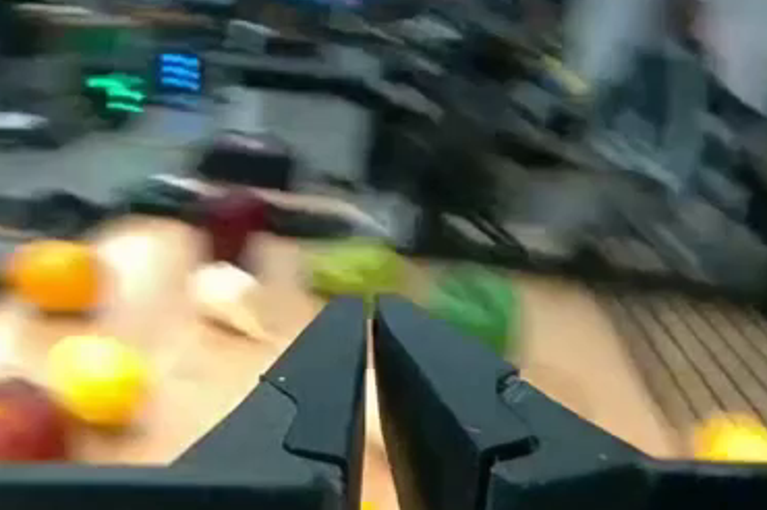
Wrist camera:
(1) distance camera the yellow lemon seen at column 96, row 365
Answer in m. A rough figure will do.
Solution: 0.41 m
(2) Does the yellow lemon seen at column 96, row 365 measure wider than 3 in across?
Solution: no
